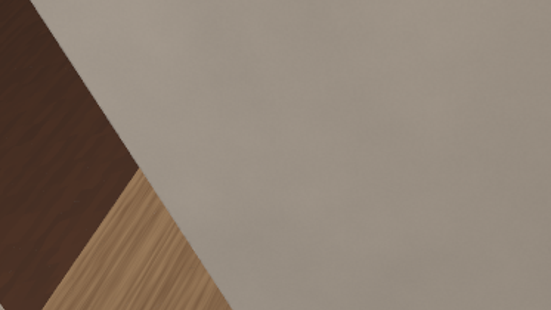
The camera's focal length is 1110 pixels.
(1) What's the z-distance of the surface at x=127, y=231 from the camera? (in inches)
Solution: Approx. 34.9 in.
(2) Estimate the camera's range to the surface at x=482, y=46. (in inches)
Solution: Approx. 11.2 in.
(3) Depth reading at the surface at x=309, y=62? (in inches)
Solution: Approx. 11.6 in.
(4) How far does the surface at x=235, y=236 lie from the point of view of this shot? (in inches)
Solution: Approx. 13.0 in.
